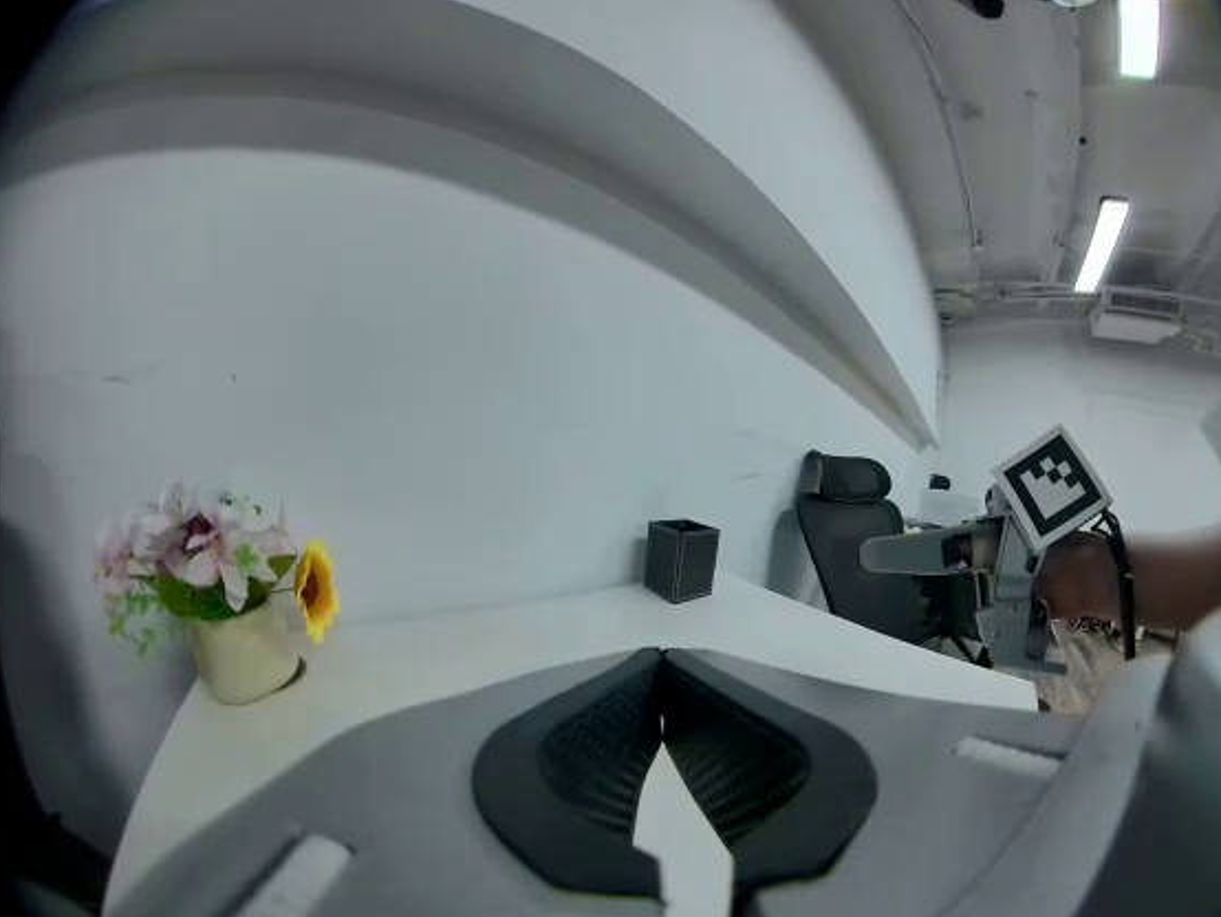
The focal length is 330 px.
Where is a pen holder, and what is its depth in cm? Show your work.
Pixel: (682, 561)
Edge pixels: (644, 556), (714, 565)
Size in the image = sqrt((714 - 644)**2 + (565 - 556)**2) = 71 px
Actual size ~ 11.8 cm
Distance = focal length * actual size / size in the image = 330 * 11.8 / 71 = 54.8 cm
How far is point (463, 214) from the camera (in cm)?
31.8
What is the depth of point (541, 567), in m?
0.470
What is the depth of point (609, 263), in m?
0.469
